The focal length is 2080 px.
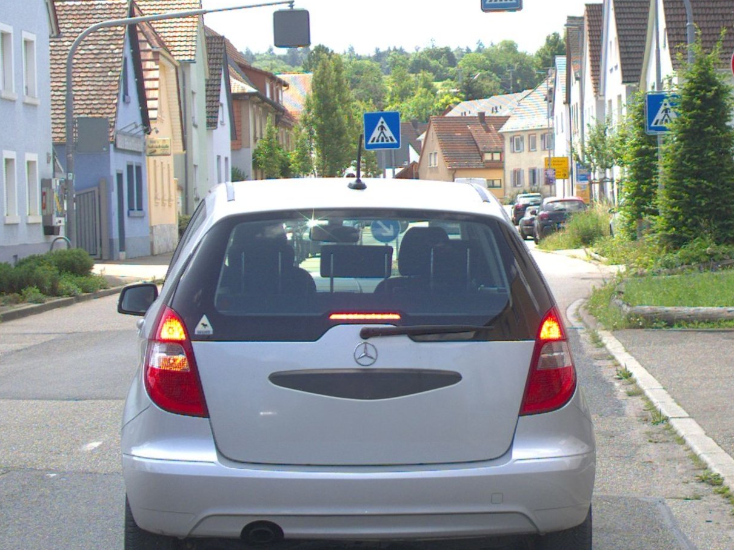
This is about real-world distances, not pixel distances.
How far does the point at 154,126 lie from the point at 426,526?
49.9 m

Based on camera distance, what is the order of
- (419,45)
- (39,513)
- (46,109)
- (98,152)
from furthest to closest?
(98,152), (46,109), (419,45), (39,513)

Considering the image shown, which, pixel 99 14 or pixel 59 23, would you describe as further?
pixel 99 14

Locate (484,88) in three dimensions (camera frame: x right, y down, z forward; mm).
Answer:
(2325, -3671, 41056)

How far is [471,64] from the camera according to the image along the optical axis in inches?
1616

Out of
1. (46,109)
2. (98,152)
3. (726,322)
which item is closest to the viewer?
(726,322)

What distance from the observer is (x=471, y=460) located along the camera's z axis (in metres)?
7.35

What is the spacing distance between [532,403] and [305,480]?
33.7 inches

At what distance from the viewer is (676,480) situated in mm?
11318

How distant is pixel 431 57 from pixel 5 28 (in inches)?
329

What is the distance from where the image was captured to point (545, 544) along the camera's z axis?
24.2 feet

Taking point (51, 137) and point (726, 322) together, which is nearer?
point (726, 322)

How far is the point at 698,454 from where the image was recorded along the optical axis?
1248 cm

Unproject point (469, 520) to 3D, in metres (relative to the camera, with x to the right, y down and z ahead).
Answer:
(0.36, 0.85, 7.29)

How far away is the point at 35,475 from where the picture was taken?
11.5 meters

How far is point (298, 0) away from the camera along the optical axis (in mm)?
46880

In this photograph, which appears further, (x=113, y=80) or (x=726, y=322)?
(x=113, y=80)

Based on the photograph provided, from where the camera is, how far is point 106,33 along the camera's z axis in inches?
1814

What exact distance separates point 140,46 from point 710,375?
38364 mm

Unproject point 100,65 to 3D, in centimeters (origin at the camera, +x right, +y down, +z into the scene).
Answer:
(-685, -534, 5349)

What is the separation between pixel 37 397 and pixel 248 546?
902 centimetres

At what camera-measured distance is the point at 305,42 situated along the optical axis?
4683 cm

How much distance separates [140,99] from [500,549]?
4778cm
